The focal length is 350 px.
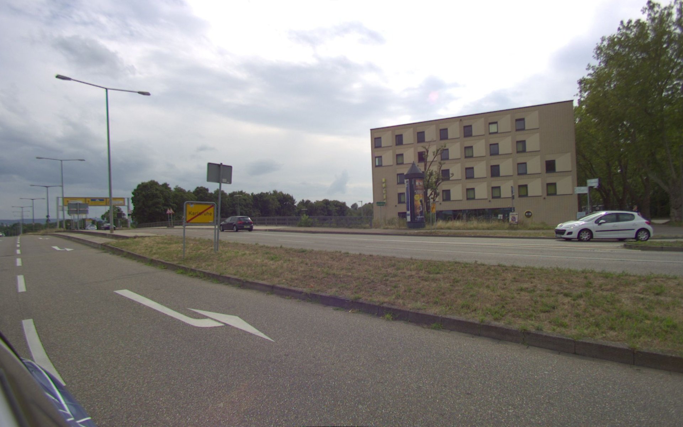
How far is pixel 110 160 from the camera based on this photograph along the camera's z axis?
82.1 ft

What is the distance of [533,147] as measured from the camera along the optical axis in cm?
4442

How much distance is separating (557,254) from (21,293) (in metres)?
13.6

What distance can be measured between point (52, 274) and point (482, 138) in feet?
155

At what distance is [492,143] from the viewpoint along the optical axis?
46371 mm

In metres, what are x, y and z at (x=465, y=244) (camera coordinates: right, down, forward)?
(5.60, 1.37, 15.40)

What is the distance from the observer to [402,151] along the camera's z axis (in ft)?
168

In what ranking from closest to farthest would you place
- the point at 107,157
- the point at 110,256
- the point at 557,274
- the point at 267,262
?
the point at 557,274 → the point at 267,262 → the point at 110,256 → the point at 107,157

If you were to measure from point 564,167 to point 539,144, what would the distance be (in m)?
3.91

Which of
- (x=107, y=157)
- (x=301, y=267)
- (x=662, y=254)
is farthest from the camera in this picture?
(x=107, y=157)

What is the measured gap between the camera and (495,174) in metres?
46.3

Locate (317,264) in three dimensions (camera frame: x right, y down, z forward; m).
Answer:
(-0.44, 1.23, 8.54)

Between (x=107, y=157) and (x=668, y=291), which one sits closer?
(x=668, y=291)

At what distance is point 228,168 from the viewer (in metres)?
11.9

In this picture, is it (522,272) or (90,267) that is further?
(90,267)

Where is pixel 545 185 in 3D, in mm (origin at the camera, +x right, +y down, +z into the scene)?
(25811, -3214, 43851)

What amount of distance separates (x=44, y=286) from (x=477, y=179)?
46885mm

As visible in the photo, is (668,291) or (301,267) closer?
(668,291)

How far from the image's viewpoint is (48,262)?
1292 centimetres

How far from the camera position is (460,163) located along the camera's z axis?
1886 inches

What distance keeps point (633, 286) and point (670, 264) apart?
14.0ft

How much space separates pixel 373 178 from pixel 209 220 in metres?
42.7

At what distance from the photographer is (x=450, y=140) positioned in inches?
1906
